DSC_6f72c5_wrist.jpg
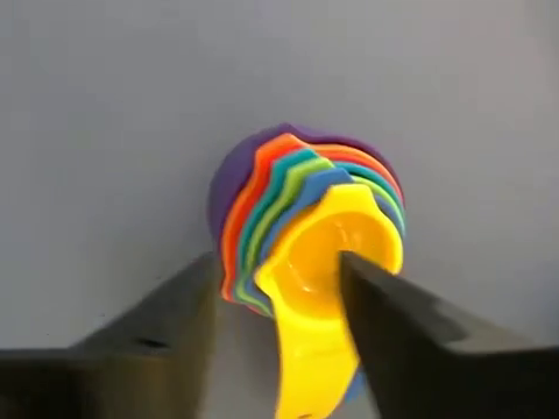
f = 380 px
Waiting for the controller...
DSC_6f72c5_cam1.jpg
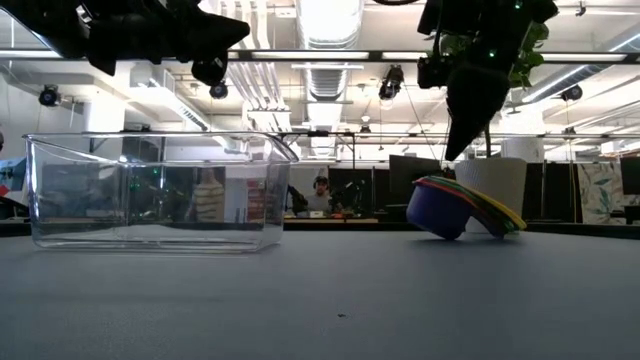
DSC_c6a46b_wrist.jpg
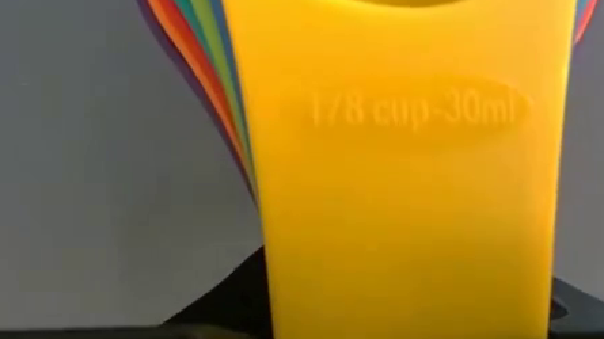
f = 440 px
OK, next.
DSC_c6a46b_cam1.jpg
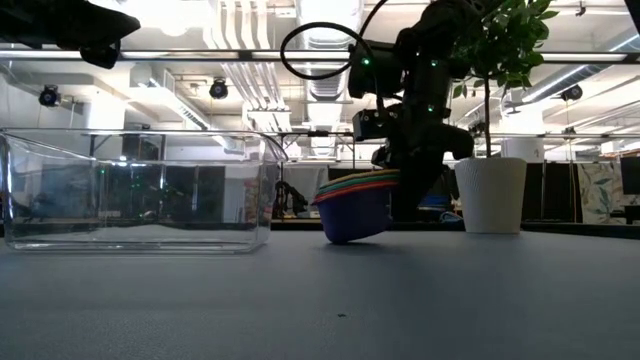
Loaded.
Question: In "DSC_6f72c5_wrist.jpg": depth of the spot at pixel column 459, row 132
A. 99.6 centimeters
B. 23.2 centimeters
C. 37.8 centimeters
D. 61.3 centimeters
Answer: B.

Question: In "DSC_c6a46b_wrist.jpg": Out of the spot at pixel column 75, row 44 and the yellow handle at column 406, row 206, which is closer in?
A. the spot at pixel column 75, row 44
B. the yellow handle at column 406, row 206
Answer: B.

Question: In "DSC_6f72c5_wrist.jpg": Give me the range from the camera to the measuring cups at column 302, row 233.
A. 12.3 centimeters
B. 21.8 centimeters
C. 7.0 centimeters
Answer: A.

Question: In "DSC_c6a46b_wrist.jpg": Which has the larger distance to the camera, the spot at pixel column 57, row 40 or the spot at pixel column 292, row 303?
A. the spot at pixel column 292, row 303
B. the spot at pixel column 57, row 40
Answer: B.

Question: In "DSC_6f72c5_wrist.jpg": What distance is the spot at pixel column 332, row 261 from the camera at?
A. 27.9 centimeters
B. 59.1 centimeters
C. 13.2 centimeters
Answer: C.

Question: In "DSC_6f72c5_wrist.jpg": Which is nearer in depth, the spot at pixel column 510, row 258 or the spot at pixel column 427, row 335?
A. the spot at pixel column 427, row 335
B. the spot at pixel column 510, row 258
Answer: A.

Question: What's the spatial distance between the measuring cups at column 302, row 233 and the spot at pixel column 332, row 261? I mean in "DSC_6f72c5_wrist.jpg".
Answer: 1.7 centimeters.

